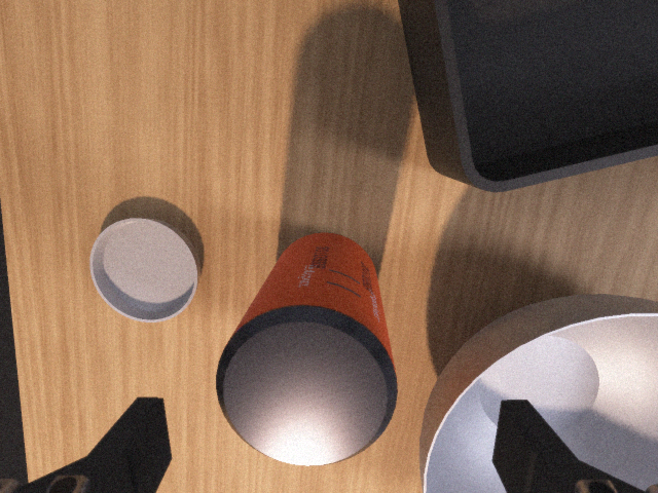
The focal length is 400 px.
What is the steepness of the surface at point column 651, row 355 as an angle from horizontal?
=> 41°.
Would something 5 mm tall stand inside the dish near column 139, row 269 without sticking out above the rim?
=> Yes.
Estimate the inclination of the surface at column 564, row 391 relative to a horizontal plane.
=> 0°.
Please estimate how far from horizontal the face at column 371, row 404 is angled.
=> 0°.
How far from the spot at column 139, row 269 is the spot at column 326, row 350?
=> 176 mm.
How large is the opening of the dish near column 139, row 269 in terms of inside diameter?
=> 65 mm.
